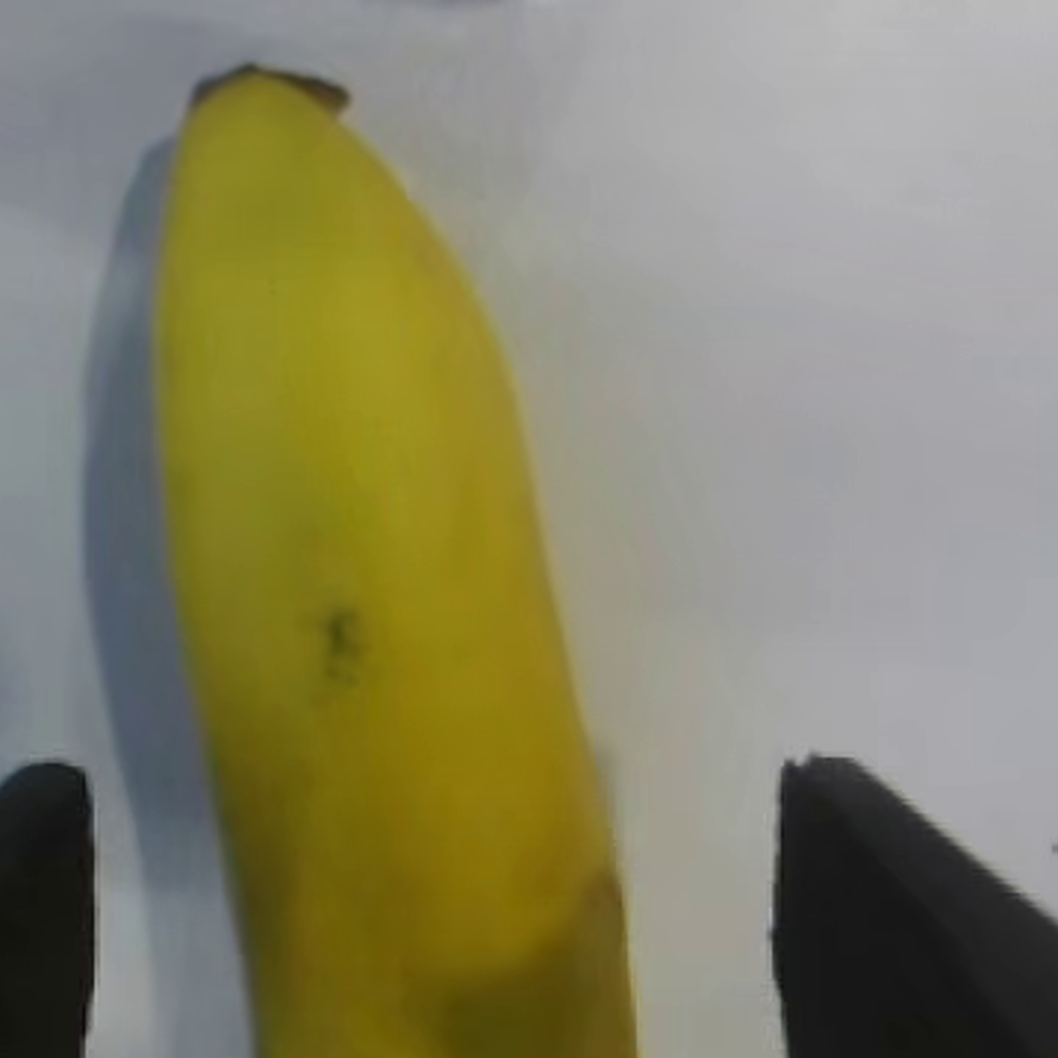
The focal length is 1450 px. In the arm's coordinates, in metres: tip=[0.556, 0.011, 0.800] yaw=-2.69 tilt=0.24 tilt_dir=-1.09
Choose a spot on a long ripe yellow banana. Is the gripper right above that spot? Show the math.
Long ripe yellow banana: at (378, 705)
Spot straight below the gripper: (436, 863)
Error right in the picture: about -0.005 m
Error up in the picture: about 0.015 m
Picture right, in the arm's axes = (cos(yaw), sin(yaw)) = (cos(-2.69), sin(-2.69)) = (-0.900, -0.436)
Picture up, in the arm's axes = (-sin(yaw), cos(yaw)) = (0.436, -0.900)
Move = error right * picture right + error up * picture up = -0.005 * (-0.900, -0.436) + 0.015 * (0.436, -0.900) = (0.011, -0.011) m
Target = tip + move = (0.556, 0.011) + (0.011, -0.011) = (0.567, 0.000) m
Length of the move = sqrt(0.011^2 + (-0.011)^2) = 0.016 m
Lined up (within 0.02 m)? 0.016 < 0.02, so yes
